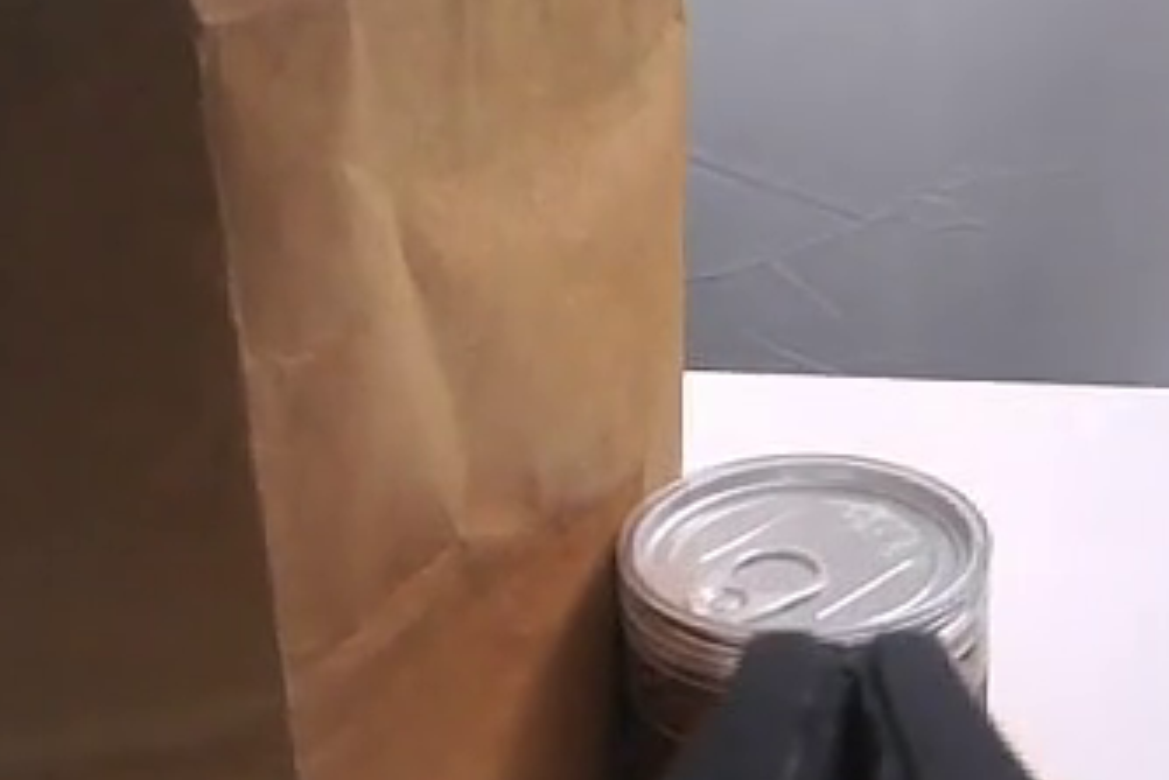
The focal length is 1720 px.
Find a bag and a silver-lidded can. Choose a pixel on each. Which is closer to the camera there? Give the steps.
Bag: at (166, 470), depth ≈ 24.6 cm
Silver-lidded can: at (803, 547), depth ≈ 35.0 cm
Comparison: 24.6 < 35.0
Closer: bag
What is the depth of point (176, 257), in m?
0.234
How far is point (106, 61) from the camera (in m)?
0.221
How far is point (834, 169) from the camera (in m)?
1.048
